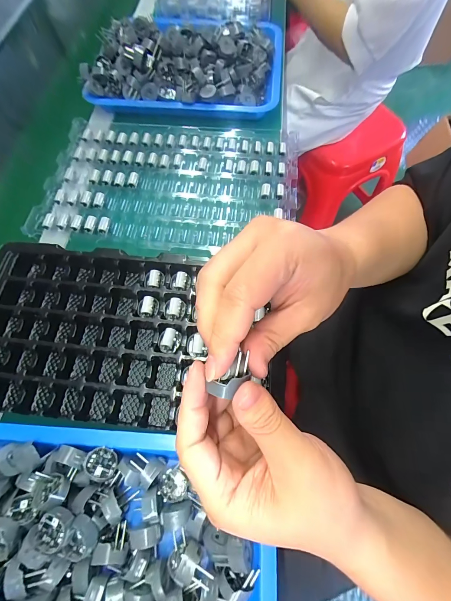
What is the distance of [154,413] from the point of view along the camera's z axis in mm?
300

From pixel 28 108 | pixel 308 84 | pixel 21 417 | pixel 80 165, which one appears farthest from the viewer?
pixel 28 108

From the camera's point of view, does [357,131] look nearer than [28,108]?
Yes

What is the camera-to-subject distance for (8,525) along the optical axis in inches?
8.84

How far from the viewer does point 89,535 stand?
0.23 meters

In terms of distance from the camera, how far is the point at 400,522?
0.20 m

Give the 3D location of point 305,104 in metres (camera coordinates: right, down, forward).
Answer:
(0.205, -0.500, 0.700)

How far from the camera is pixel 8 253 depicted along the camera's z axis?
34.4cm

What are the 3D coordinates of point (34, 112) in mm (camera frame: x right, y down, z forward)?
(-847, -838, 1221)

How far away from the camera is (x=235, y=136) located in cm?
43.7

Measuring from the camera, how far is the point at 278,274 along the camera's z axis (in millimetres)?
152

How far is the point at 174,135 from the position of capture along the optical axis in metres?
0.44

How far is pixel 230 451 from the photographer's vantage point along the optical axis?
18.7 cm

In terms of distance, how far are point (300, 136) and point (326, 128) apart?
0.07 metres

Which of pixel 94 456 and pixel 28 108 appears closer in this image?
pixel 94 456

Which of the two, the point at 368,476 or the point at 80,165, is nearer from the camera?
the point at 368,476

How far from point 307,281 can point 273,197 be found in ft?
0.86

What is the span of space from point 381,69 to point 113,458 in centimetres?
82.5

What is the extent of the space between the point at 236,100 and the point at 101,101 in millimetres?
222

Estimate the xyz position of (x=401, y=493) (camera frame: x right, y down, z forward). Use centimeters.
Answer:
(15.8, 17.3, 24.6)

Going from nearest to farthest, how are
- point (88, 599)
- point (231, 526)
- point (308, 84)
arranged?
point (231, 526) → point (88, 599) → point (308, 84)

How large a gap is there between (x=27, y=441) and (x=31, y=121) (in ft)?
5.16

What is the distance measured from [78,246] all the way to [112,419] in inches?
8.76
